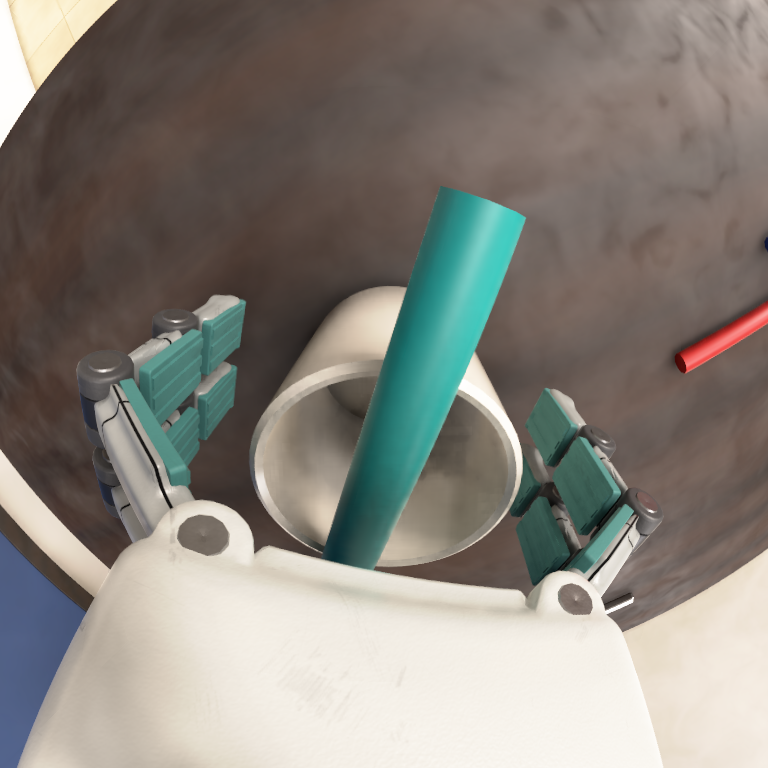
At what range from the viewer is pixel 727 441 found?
0.19 meters

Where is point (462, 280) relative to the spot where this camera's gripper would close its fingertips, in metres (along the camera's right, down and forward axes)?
(0.012, -0.021, -0.092)

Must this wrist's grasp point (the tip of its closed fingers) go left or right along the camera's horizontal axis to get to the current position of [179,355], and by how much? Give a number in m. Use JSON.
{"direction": "left", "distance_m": 0.055}

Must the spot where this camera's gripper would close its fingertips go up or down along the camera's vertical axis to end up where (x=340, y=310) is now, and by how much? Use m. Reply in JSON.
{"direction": "up", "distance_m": 0.032}

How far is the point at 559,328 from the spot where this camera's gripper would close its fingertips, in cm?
9.0

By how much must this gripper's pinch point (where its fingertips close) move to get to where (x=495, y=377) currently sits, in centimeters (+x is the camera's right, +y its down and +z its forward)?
(5.4, -0.8, 2.9)

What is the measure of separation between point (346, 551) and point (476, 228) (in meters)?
0.08

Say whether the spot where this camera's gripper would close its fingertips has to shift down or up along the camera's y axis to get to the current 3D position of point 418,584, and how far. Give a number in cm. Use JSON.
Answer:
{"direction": "down", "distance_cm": 2.7}

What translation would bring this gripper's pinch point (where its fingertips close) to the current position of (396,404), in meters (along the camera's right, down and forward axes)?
(0.002, -0.001, -0.079)

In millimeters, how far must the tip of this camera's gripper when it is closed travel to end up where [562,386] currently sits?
96

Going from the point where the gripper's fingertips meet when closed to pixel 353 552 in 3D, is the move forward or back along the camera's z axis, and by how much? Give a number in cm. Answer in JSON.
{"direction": "back", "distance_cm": 6.0}

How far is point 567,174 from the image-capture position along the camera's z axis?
0.13 meters

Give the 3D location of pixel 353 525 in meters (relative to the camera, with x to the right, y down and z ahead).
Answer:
(-0.007, 0.034, 0.085)

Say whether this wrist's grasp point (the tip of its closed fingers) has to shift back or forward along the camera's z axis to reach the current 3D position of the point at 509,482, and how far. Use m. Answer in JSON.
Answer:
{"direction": "back", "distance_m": 0.051}

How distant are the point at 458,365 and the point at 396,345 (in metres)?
0.01

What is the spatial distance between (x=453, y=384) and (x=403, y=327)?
14 mm

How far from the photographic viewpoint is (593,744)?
0.03 metres

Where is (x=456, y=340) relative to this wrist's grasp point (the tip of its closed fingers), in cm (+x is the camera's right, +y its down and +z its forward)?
(1.2, -1.2, -8.6)

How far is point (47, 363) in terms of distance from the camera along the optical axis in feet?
0.60

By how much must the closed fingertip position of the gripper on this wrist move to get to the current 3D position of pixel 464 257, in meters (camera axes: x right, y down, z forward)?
(0.012, -0.025, -0.093)
